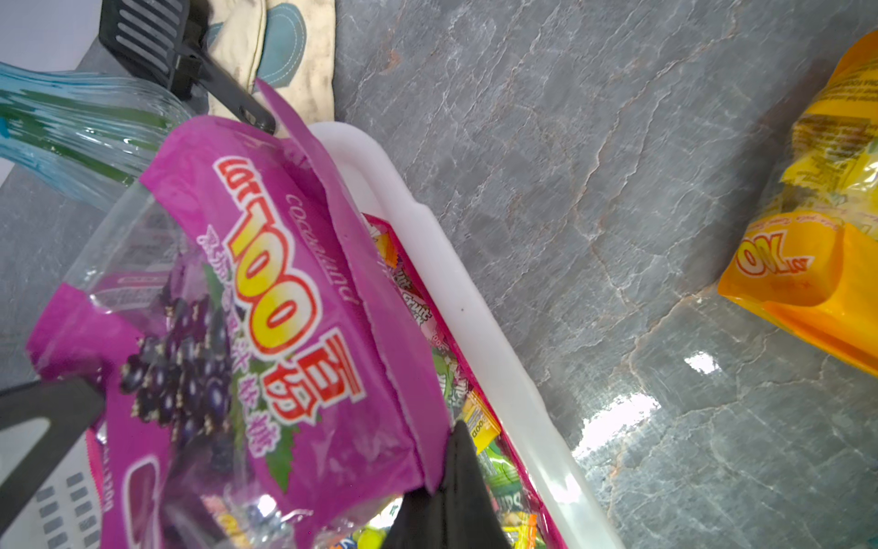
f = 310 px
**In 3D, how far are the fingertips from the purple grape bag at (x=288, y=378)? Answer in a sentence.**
From the fingertips, the distance to the purple grape bag comes to 51 millimetres.

